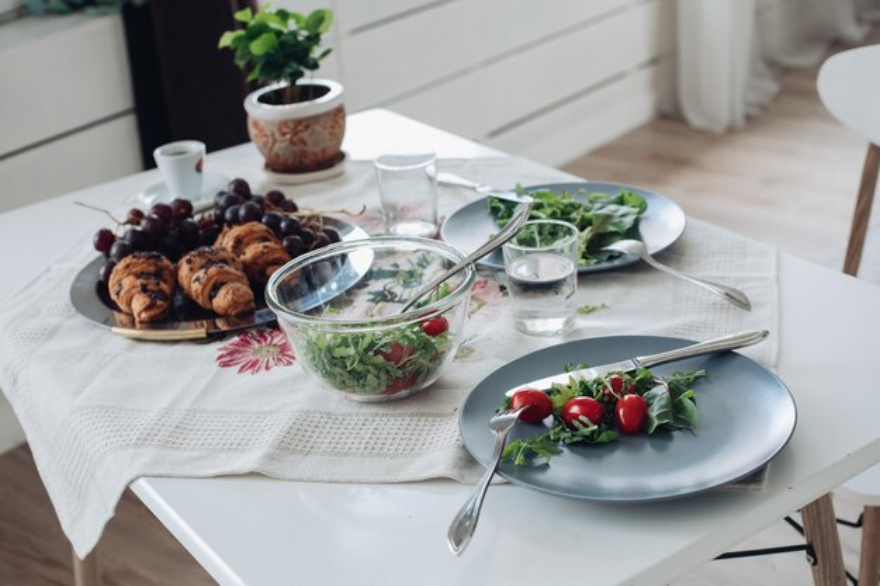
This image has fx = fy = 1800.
Prompt: does the metal fork at (475, 499) sit further than 2 m away from the lens
Options: No | Yes
Response: No

Prompt: what depth is the gray ceramic plate at (641, 457) at
Options: 2.8 m | 1.4 m | 5.4 m | 10.4 m
Response: 1.4 m

Prompt: Please report the distance between the lens and the metal knife.
Options: 1.1 m | 0.8 m | 1.5 m
Response: 1.5 m

Prompt: What's the depth of the spot at pixel (425, 384) in this frame?
Options: 1.6 m | 5.9 m | 3.1 m
Response: 1.6 m

Prompt: depth from camera for the spot at pixel (875, 319)
Options: 1.6 m | 0.8 m
Response: 1.6 m

Prompt: Between the spot at pixel (564, 432) and the spot at pixel (184, 314), which is nearer the lens?
Options: the spot at pixel (564, 432) | the spot at pixel (184, 314)
Response: the spot at pixel (564, 432)

